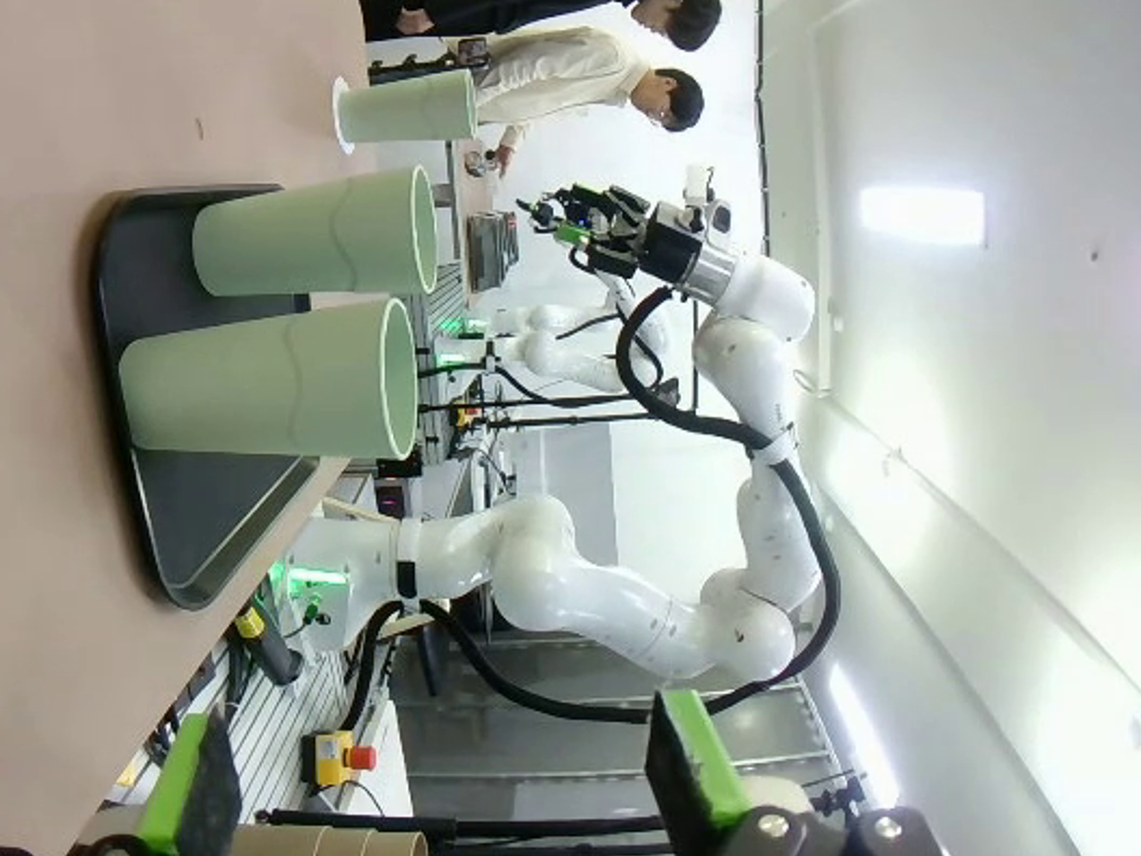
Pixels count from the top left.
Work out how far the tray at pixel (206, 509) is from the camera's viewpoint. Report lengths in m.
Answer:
Its depth is about 0.52 m.
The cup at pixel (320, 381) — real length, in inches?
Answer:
Maybe 7 in.
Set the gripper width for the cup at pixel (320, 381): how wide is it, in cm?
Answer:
Approximately 7 cm.
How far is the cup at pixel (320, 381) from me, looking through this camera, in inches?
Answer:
Approximately 15 in.
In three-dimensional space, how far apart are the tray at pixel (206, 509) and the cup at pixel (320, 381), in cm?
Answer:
Just about 19 cm.
